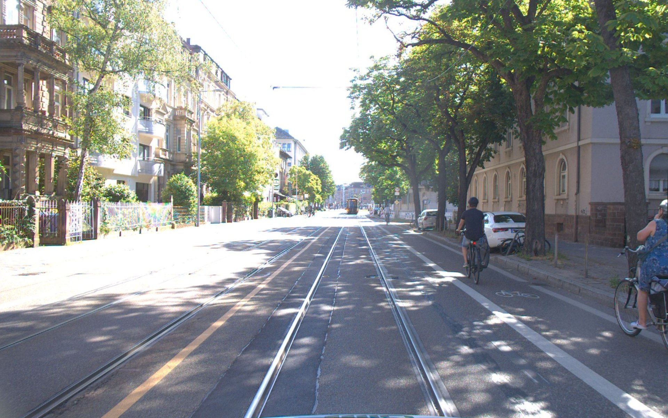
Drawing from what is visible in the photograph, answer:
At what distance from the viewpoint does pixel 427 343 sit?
661 centimetres

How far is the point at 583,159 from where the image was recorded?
78.3ft

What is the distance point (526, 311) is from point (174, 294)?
19.5 feet

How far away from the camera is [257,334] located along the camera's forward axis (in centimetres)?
694

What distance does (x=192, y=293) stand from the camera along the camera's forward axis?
10.0 m

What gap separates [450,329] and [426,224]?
31.6 metres

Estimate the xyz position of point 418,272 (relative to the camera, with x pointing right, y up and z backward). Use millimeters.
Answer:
(1932, -1553, -13779)

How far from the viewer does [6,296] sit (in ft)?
32.3

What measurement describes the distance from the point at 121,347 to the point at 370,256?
39.4ft

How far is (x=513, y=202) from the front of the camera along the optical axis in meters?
34.1

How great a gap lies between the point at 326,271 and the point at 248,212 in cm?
4344

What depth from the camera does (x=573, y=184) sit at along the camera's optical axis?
2490 centimetres

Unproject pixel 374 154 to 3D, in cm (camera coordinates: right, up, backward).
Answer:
(305, 427, -4930)

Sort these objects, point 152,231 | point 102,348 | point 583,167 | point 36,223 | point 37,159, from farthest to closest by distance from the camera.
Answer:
point 152,231
point 37,159
point 583,167
point 36,223
point 102,348

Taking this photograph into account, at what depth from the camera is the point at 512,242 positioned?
18.9 m

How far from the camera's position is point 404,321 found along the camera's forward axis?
7.91m

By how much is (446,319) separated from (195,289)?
16.2 feet

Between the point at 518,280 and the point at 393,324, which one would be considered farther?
the point at 518,280

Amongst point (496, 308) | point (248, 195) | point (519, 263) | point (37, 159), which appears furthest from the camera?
point (248, 195)

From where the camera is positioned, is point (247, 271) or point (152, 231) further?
point (152, 231)

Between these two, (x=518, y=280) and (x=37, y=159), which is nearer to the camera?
(x=518, y=280)

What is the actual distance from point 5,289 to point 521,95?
555 inches

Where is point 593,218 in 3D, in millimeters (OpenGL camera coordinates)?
(10301, -508, -22817)
